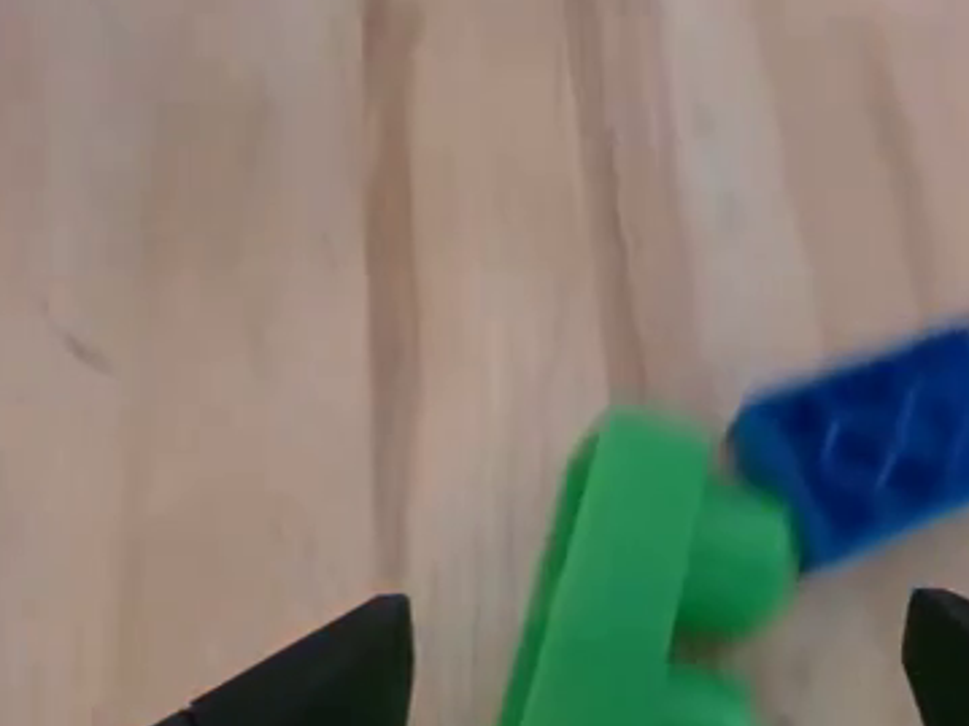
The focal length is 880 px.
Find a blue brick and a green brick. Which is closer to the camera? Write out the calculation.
Blue brick: at (889, 438), depth ≈ 16.8 cm
Green brick: at (643, 630), depth ≈ 14.5 cm
Comparison: 14.5 < 16.8
Closer to the camera: green brick
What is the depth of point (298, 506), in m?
0.174
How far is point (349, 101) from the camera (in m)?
0.206
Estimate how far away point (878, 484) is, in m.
0.164
